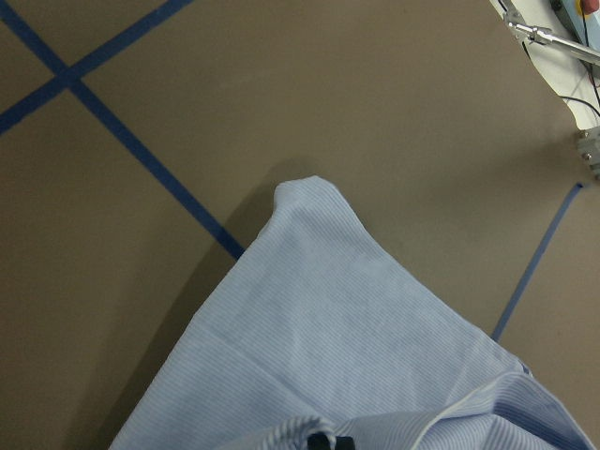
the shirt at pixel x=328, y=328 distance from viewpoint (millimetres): 321
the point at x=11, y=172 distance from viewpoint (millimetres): 262
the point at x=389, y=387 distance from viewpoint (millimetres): 344
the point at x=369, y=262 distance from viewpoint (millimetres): 338
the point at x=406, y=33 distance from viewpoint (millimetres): 419
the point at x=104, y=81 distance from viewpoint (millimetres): 293
